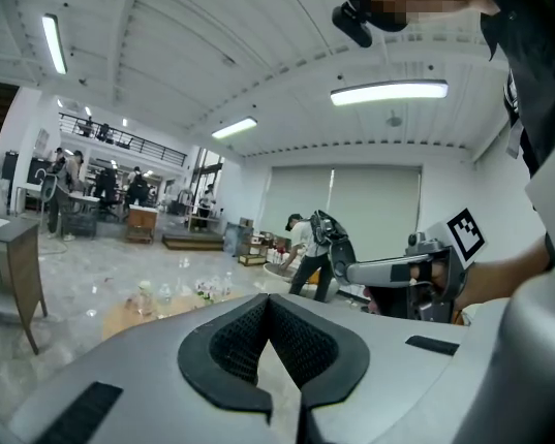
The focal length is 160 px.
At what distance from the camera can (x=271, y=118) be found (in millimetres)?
2467

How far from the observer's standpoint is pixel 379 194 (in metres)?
2.68

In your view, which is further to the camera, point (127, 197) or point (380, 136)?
point (127, 197)

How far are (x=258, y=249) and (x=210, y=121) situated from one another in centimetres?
303.6

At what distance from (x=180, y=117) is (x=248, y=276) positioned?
3612 millimetres

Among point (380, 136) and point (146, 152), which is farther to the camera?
point (146, 152)

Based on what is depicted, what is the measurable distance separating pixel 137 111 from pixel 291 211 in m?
4.25

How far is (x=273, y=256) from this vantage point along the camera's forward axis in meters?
3.69

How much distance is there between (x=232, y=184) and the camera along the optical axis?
4802 mm

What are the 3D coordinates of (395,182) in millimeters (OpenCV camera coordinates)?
(2195, -721, 2519)

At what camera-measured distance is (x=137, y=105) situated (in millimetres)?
2038

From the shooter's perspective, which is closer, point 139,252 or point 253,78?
point 253,78

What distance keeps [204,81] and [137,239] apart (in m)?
3.28

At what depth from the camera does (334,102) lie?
142.3cm

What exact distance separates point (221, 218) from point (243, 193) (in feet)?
3.69

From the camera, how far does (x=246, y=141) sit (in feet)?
11.74

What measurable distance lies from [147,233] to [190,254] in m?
1.10

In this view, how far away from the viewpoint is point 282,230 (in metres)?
3.85

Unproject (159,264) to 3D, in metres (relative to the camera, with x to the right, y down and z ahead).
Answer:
(-1.877, 0.707, 2.080)

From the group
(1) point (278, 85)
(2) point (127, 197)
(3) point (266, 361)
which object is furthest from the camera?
(2) point (127, 197)

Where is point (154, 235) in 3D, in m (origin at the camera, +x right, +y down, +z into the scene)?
(-3.094, 0.372, 3.282)

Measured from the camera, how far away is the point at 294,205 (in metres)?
3.77

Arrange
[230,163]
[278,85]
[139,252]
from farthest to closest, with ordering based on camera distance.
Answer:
[230,163] > [139,252] > [278,85]
